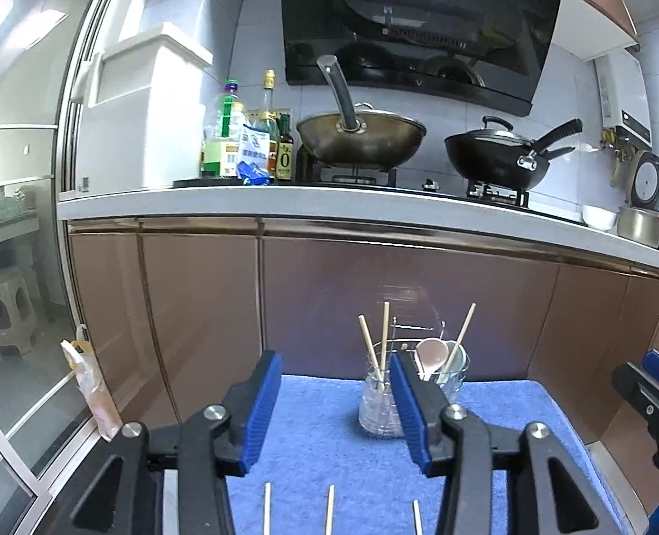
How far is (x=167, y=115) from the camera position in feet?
1.53

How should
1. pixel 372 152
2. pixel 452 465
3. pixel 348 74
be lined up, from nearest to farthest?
pixel 452 465, pixel 372 152, pixel 348 74

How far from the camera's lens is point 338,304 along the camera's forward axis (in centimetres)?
47.9

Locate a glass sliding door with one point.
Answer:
(16, 292)

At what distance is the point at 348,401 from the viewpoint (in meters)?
0.45

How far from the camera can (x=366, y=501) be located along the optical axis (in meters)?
0.27

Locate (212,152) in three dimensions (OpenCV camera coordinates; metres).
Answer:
(-0.275, -0.272, 0.607)

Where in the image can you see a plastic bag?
[88, 387]

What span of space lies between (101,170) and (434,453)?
67.6 centimetres

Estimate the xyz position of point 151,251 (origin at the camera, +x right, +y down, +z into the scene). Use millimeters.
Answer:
(-338, -33, 478)

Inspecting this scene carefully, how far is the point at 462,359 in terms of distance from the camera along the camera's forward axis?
354 millimetres

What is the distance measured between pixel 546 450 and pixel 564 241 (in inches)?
20.62

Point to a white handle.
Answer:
[418,530]

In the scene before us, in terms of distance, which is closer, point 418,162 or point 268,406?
point 268,406

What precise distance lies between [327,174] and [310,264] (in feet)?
1.57

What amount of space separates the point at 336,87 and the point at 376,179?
34.1cm

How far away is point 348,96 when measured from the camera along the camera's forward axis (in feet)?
1.44

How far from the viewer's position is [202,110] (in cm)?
59.5

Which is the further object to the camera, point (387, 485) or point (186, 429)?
point (387, 485)

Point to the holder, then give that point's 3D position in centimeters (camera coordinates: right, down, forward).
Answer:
(377,411), at (6.6, 19.8, 36.3)

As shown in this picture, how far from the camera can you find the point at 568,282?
17.14 inches
